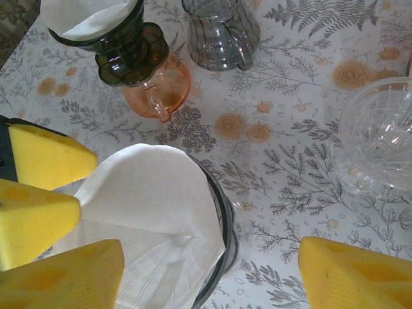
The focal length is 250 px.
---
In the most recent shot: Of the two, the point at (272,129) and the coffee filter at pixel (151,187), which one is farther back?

The point at (272,129).

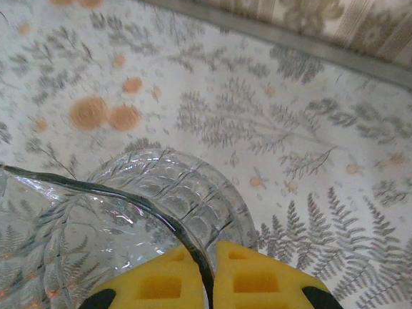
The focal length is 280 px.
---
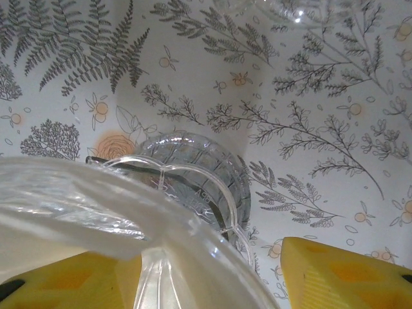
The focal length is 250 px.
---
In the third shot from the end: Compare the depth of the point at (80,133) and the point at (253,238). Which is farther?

The point at (80,133).

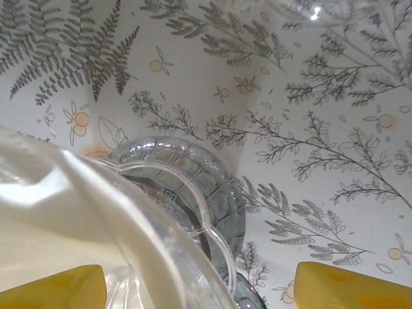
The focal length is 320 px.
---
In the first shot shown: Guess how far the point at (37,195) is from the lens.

Approximately 118 millimetres.

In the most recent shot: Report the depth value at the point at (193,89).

Approximately 222 millimetres.

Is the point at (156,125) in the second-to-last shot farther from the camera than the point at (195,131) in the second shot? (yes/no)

No.

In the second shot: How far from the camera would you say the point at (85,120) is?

Approximately 291 millimetres.

